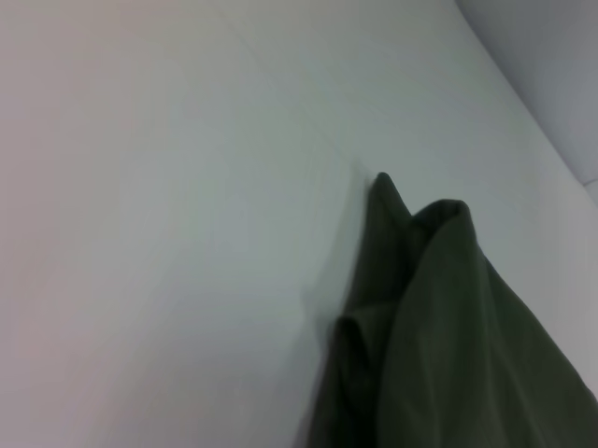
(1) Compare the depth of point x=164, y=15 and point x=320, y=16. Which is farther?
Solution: It's point x=320, y=16.
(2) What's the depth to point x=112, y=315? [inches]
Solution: Maybe 6.7 in.
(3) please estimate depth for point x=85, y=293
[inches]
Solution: Its depth is about 6.5 in.
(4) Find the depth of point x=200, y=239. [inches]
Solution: Around 8.4 in.
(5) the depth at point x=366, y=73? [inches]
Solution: Somewhere near 16.8 in.
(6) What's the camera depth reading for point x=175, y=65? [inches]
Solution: Roughly 9.9 in from the viewpoint.
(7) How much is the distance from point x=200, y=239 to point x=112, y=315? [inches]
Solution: About 2.0 in apart.
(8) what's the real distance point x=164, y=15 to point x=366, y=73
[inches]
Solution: It comes to 7.9 in.
